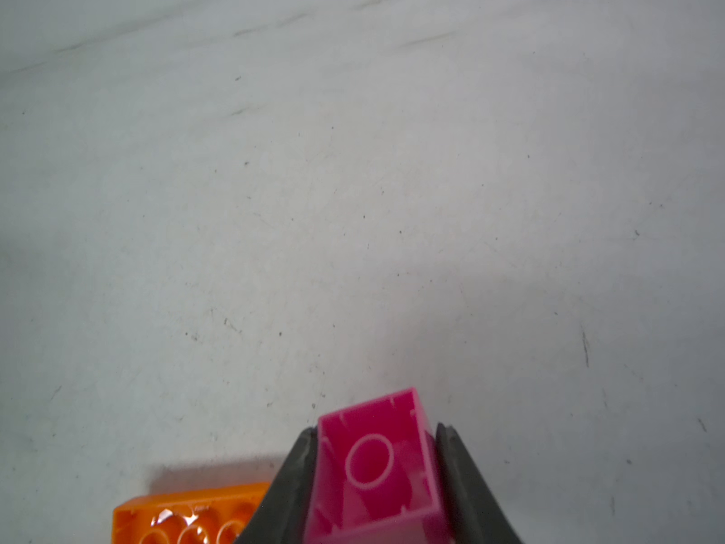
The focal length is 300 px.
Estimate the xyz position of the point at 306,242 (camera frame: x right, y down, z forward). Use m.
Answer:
(-0.028, -0.014, 0.157)

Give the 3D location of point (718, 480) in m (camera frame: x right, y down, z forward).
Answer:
(0.145, 0.079, 0.115)

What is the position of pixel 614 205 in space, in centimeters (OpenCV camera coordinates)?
(12.6, -3.1, 14.4)

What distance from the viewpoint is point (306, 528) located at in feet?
0.201

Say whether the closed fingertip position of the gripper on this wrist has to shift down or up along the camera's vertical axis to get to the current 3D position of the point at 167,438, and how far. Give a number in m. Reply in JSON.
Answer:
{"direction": "down", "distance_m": 0.020}

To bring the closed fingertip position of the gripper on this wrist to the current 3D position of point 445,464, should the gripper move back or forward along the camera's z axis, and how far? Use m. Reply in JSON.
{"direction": "back", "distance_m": 0.023}

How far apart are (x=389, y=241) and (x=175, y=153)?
13.1 centimetres

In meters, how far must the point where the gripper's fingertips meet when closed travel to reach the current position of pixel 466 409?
0.055

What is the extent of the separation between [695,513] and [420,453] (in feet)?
0.417

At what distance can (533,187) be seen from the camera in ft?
0.495

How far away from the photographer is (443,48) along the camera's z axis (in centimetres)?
17.6

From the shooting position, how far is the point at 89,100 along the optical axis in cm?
19.5

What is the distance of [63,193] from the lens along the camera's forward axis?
180 mm

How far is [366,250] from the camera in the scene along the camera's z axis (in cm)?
15.3

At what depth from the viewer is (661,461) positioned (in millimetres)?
119

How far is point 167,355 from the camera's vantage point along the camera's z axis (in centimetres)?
15.2

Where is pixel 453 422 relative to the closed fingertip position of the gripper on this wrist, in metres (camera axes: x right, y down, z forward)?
(0.034, 0.011, 0.036)

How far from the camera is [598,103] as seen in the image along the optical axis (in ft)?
0.517

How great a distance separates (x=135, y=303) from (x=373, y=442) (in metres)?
0.143

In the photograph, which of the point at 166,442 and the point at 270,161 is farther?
the point at 270,161

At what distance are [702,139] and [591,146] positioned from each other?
56mm

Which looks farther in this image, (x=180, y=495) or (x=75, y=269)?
(x=75, y=269)

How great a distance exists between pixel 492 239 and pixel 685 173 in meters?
0.103

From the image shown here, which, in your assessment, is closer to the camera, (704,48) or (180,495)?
(180,495)

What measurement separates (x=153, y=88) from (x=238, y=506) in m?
0.216
